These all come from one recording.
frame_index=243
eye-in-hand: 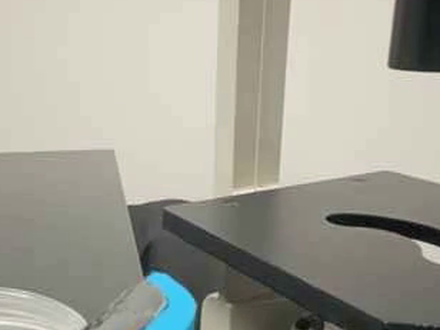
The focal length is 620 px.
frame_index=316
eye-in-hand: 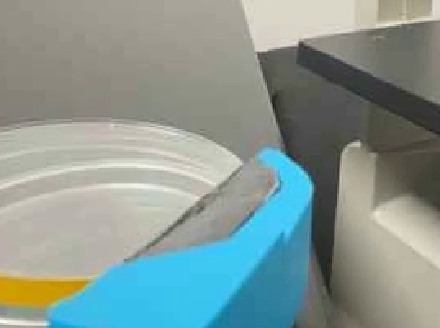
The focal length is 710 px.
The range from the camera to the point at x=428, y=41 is 0.33m.
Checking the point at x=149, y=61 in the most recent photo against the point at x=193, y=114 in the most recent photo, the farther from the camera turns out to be the point at x=149, y=61 in the most recent photo.
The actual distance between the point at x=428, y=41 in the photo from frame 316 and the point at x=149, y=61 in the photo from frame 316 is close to 0.16m.
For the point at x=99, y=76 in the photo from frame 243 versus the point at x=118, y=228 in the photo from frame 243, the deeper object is the point at x=99, y=76 in the photo from frame 243.
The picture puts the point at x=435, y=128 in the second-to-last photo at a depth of 1.05m.
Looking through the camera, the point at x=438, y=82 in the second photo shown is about 0.27m away.
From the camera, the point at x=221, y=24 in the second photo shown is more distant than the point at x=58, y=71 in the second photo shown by 0.09m.
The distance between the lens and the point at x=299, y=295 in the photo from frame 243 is 0.25m.
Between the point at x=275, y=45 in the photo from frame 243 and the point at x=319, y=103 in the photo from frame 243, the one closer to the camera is the point at x=275, y=45 in the photo from frame 243.
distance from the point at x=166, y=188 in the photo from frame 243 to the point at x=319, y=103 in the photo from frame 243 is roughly 0.29m
